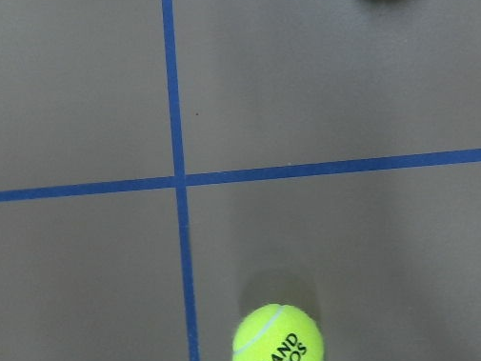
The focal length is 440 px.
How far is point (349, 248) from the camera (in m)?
0.36
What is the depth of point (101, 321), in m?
0.40
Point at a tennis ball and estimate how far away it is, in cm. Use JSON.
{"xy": [277, 338], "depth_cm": 31.3}
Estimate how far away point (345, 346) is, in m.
0.36
